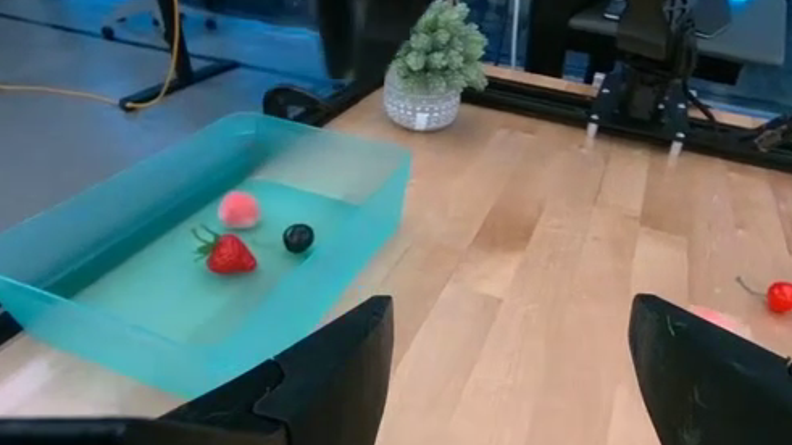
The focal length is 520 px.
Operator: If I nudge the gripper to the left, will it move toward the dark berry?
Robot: yes
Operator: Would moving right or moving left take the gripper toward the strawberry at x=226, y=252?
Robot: left
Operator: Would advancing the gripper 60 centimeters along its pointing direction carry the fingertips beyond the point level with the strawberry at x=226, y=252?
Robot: yes
